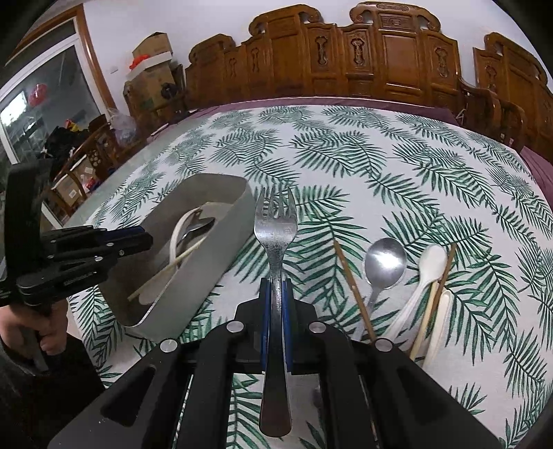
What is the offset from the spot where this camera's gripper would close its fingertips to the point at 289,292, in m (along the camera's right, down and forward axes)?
(0.006, -0.006, -0.023)

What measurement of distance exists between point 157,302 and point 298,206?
20.1 cm

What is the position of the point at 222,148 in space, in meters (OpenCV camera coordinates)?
(-0.127, -0.201, 0.468)

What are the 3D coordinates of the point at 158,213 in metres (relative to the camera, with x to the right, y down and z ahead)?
(-0.160, -0.026, 0.259)

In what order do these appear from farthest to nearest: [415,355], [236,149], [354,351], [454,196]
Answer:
[236,149] → [454,196] → [415,355] → [354,351]

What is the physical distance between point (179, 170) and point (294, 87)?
1.08m

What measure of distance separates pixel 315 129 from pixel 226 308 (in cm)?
41.8

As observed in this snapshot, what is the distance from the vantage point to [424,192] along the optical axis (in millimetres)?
241

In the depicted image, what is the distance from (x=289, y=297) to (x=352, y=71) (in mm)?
1294

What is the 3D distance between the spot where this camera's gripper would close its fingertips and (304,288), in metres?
0.07

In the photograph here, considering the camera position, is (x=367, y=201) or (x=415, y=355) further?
(x=367, y=201)

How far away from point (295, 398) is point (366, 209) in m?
0.22

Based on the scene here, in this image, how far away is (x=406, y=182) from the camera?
26.1 centimetres

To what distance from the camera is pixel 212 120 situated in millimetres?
707

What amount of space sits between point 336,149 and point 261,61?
1282 mm

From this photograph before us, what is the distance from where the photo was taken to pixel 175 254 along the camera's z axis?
239 millimetres

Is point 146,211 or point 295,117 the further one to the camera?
point 295,117

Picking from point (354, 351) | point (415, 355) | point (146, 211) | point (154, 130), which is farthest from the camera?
point (154, 130)

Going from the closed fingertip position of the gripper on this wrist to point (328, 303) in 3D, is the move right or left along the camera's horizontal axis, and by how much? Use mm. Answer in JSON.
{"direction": "right", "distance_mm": 46}

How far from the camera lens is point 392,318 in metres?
0.15

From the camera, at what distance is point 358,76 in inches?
34.72

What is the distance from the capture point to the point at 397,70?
742 mm

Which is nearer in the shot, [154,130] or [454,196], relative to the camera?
[454,196]

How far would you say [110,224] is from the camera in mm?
378

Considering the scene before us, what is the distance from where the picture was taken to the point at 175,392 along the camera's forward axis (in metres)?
0.05

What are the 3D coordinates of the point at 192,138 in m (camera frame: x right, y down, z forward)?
(-0.271, -0.310, 0.610)

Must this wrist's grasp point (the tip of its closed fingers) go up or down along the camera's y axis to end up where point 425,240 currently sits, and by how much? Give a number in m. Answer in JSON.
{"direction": "up", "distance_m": 0.028}
